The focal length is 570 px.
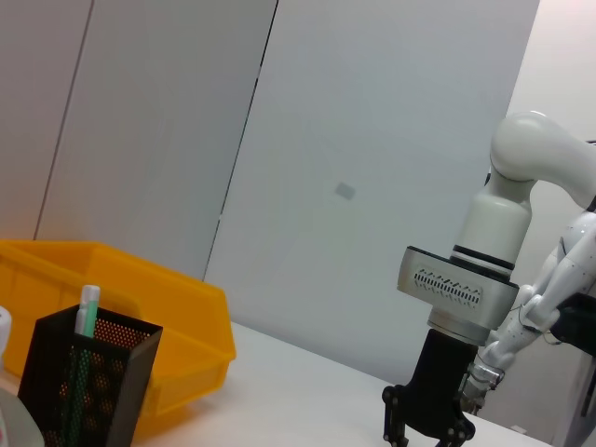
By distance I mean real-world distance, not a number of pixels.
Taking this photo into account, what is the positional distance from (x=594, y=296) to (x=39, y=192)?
6.172ft

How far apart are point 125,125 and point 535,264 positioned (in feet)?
7.057

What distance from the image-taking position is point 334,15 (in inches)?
36.66

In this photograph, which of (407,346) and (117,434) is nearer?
(117,434)

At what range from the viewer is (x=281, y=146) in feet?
3.154

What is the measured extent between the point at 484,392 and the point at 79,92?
1827 millimetres

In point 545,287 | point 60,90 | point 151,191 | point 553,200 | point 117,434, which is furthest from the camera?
point 553,200

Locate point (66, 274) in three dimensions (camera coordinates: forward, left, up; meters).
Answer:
(0.510, 0.201, -0.043)

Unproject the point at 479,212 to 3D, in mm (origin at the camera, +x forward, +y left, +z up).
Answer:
(559, -183, 13)

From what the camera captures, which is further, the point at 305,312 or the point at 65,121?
the point at 305,312

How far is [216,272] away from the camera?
0.996 m

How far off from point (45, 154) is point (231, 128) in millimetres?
391

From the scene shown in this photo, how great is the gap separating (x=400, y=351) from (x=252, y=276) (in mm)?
276

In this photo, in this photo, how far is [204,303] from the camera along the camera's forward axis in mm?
601

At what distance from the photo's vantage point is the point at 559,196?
240.2 centimetres

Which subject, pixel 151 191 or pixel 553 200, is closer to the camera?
pixel 151 191

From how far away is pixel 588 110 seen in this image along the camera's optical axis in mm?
2321

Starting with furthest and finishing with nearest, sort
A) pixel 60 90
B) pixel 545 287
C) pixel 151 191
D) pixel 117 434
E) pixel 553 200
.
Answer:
pixel 553 200 > pixel 545 287 > pixel 151 191 > pixel 60 90 > pixel 117 434

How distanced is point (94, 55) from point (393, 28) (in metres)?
0.492

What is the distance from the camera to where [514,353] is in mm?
1936

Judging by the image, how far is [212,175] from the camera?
92.5cm

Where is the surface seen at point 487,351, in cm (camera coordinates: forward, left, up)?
(197.3, -67.5, -43.5)

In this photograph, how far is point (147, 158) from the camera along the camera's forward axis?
0.748 metres
